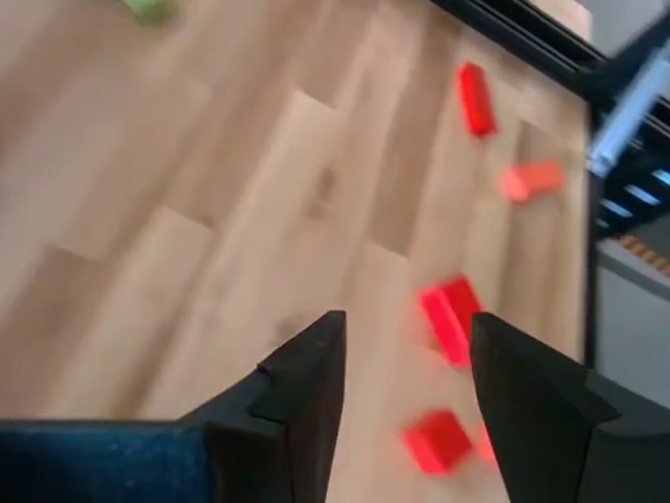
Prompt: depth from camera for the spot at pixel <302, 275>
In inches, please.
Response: 12.6 in

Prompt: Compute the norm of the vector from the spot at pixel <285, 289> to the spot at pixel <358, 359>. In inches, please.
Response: 2.7 in

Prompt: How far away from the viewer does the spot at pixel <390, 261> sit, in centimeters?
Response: 34.9 cm

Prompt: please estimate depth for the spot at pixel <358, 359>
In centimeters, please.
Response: 31.4 cm

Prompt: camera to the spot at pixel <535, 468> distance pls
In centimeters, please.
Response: 7.1 cm

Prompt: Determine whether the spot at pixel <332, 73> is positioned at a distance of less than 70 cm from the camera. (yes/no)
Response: yes

